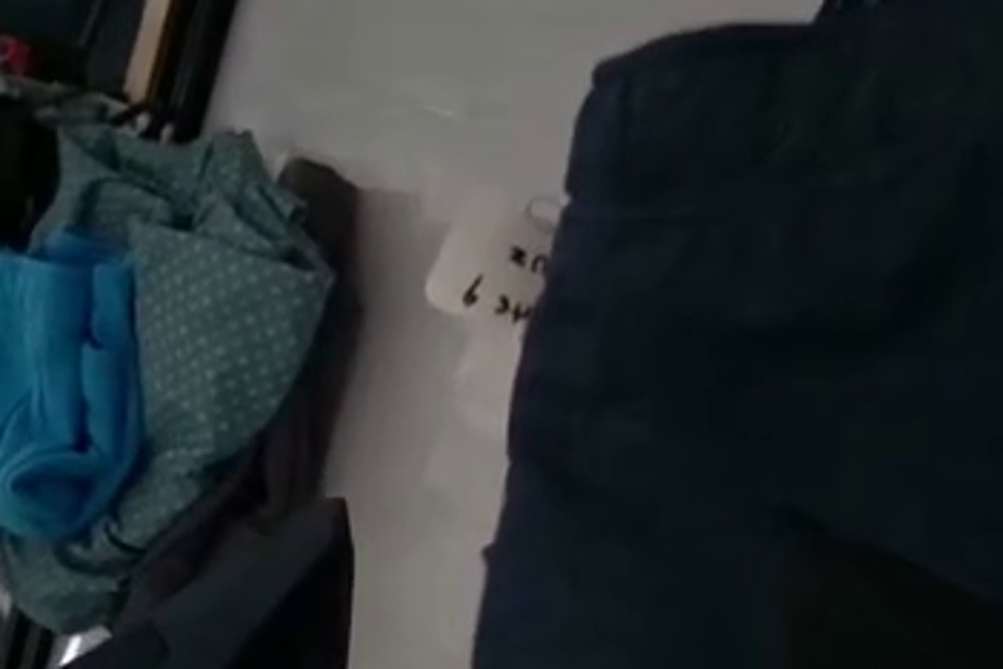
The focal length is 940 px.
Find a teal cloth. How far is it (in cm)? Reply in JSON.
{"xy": [224, 270], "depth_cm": 40.0}
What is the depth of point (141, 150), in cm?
51.8
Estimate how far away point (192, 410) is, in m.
0.405
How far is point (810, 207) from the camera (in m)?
0.185
